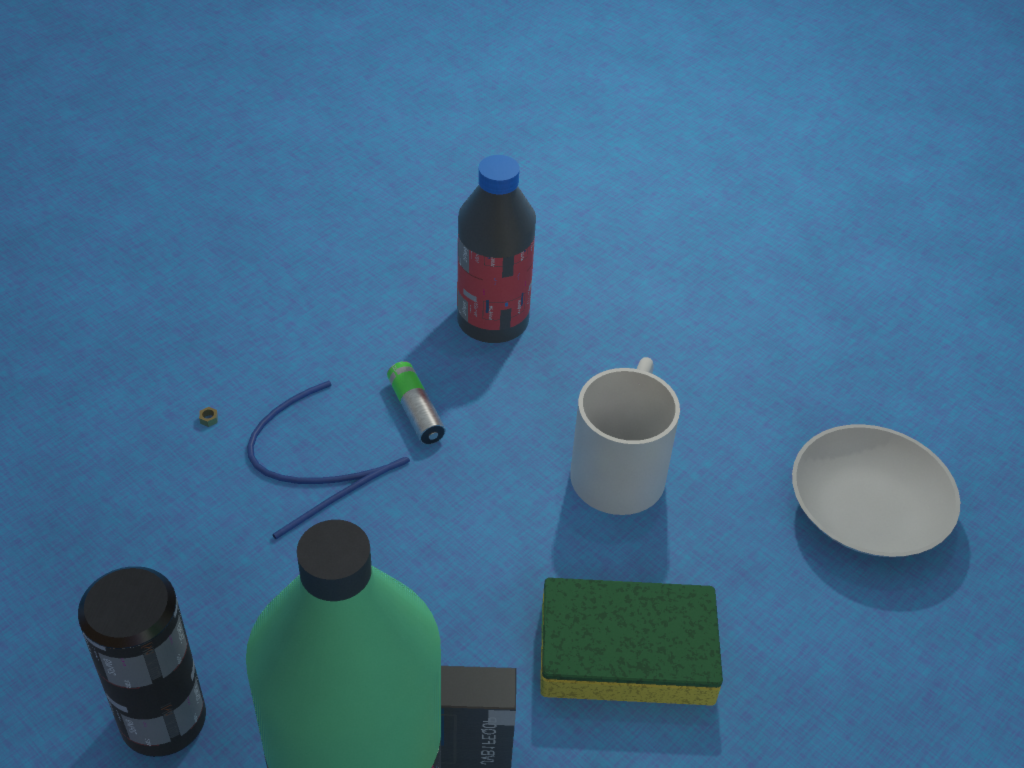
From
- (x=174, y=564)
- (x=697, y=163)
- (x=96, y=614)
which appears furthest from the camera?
(x=697, y=163)

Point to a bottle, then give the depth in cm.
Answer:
(495,254), 98.6 cm

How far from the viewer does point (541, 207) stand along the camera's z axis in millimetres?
1172

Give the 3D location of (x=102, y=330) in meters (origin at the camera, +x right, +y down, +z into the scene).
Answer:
(-0.326, -0.043, 1.049)

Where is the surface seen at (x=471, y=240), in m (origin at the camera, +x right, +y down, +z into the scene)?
(-0.030, -0.107, 0.985)

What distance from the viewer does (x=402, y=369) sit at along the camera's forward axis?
1004mm

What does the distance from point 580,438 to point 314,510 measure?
0.195m

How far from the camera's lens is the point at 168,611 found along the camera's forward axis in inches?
28.46

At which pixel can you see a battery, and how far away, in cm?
(416, 403), 98.2 cm

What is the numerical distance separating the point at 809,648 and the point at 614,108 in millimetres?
606

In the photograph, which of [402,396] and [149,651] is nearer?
[149,651]

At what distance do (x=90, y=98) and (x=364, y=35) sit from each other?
28.0cm

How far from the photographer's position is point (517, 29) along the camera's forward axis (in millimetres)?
1364

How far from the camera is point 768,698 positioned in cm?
85.0

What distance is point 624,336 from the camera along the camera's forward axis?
106.7cm

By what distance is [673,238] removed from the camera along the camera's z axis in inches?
45.32

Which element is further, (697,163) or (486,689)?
(697,163)

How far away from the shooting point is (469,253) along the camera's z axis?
996mm

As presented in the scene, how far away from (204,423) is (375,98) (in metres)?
0.432
